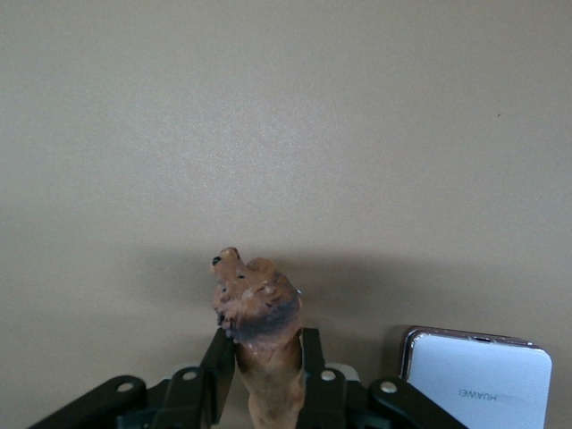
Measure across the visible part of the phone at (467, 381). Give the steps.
Real span ≈ 7.8 cm
Opposite edges: (407, 376), (549, 390)
Span in pixels = √((549 - 407)² + (390 - 376)²) = 143 px
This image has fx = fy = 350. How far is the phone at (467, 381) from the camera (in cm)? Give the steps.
Distance from the camera = focal length × real span / span in pixels = 350 × 7.8 / 143 = 19.1 cm
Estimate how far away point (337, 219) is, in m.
0.195
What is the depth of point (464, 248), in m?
0.196
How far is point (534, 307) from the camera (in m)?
0.197
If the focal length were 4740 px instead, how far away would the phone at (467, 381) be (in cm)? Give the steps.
Distance from the camera = focal length × real span / span in pixels = 4740 × 7.8 / 143 = 258.5 cm
